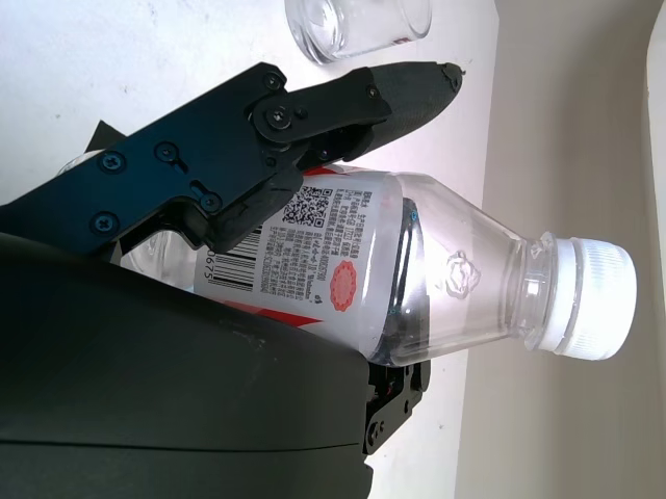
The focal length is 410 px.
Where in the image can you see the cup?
[360, 24]

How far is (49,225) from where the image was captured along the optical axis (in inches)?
2.43

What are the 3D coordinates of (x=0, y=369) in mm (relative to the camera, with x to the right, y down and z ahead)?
(-37, 13, 43)

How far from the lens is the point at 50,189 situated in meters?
0.063

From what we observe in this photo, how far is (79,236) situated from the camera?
0.063 metres

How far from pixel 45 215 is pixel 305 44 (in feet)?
0.905

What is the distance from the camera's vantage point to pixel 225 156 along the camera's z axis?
3.00 inches

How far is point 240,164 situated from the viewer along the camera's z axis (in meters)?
0.077

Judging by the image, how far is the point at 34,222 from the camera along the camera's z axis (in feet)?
0.200

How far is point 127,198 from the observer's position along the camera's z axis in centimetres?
6.7

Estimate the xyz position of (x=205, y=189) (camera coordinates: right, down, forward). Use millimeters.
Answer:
(-25, -11, 74)

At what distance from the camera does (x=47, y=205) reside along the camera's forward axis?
62mm

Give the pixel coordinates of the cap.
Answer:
[592,298]
